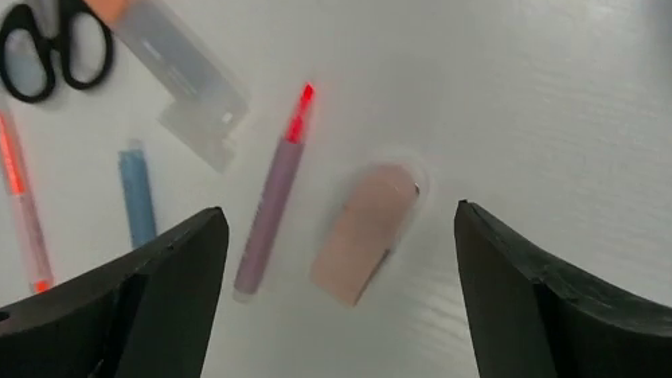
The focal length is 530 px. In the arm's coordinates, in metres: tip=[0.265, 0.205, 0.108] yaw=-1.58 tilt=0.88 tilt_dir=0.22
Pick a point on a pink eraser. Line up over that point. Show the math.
Pink eraser: at (366, 230)
Where the gripper would land: (380, 195)
Offset right in the image ~ -0.007 m
Offset up in the image ~ -0.014 m
Image right, in the arm's axes = (cos(yaw), sin(yaw)) = (cos(-1.58), sin(-1.58)) = (-0.009, -1.000)
Image up, in the arm's axes = (-sin(yaw), cos(yaw)) = (1.000, -0.009)
Move = offset right * image right + offset up * image up = -0.007 * (-0.009, -1.000) + (-0.014) * (1.000, -0.009) = (-0.014, 0.007) m
Goal = tip + move = (0.265, 0.205) + (-0.014, 0.007) = (0.251, 0.212) m
Length of the move = sqrt((-0.014)**2 + 0.007**2) = 0.016 m
Already lined up (within 0.02 m)? 0.016 < 0.02, so yes
